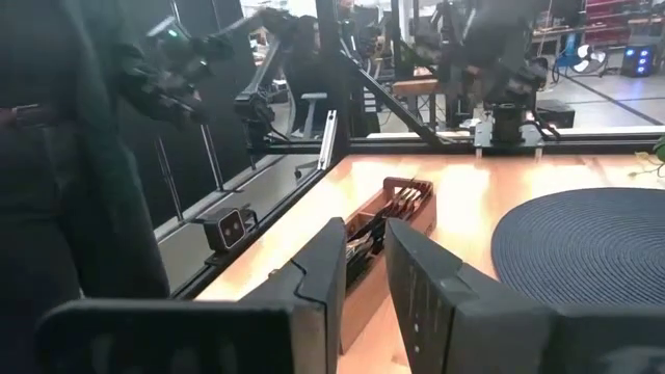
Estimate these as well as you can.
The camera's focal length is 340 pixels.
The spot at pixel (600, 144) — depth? I'd estimate 24.4 in.
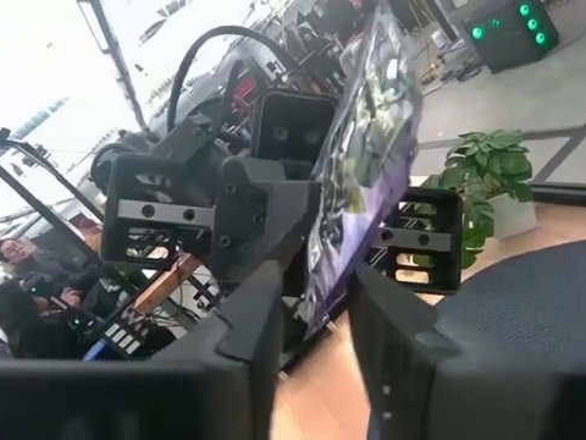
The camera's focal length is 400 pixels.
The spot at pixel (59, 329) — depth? I'd estimate 70.9 in.
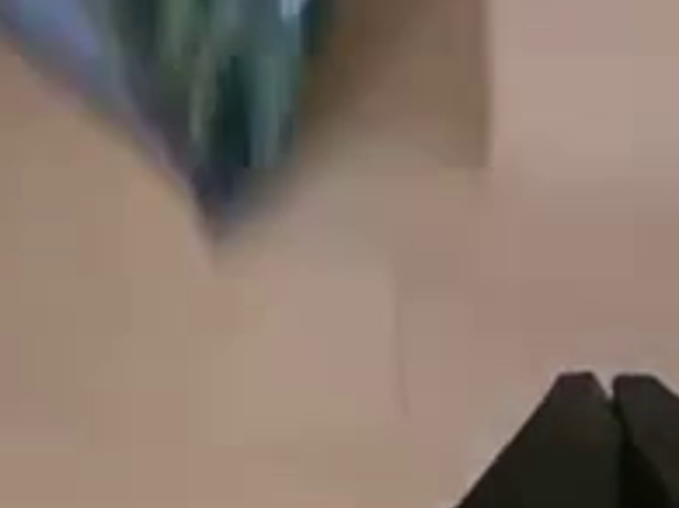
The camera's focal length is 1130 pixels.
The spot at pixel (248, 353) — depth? I'd estimate 6.8 in.
